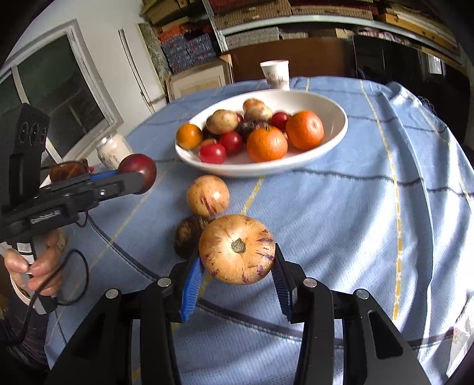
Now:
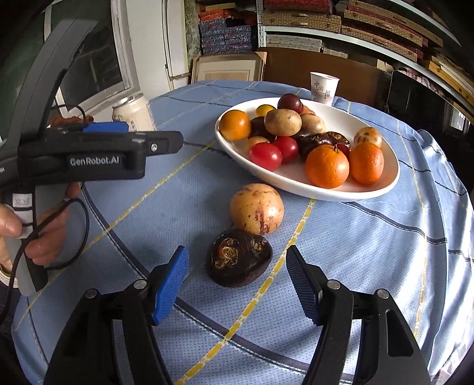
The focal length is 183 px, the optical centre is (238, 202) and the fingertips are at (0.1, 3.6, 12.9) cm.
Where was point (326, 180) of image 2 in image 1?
[263, 156]
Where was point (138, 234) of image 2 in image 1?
[131, 239]
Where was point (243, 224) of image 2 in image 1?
[195, 210]
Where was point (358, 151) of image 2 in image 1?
[292, 122]
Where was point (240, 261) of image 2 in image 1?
[192, 236]
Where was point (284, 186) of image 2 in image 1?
[230, 173]
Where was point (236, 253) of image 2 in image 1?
[189, 231]
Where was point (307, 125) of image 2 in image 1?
[252, 115]
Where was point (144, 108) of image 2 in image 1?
[120, 142]
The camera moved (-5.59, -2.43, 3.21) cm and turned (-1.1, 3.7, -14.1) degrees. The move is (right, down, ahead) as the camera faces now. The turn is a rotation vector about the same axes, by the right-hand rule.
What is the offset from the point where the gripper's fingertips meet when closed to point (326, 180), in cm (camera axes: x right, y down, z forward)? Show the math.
Match in image 1: (263, 156)
Lens distortion: too large to triangulate
Estimated depth ≈ 15.5 cm
Right of the camera ≈ 8.2 cm
Down from the camera ≈ -2.0 cm
Offset = (right, down, depth) − fingertips = (8.2, -2.0, 15.5) − (0.1, 3.6, 12.9) = (8.1, -5.6, 2.6) cm
Between the fingers? no
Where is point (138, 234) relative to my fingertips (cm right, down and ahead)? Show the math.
Match in image 1: (131, 239)
Lens distortion: too large to triangulate
Estimated depth ≈ 15.7 cm
Right of the camera ≈ -9.7 cm
Down from the camera ≈ 3.1 cm
Offset = (right, down, depth) − fingertips = (-9.7, 3.1, 15.7) − (0.1, 3.6, 12.9) = (-9.8, -0.5, 2.8) cm
Between the fingers? no
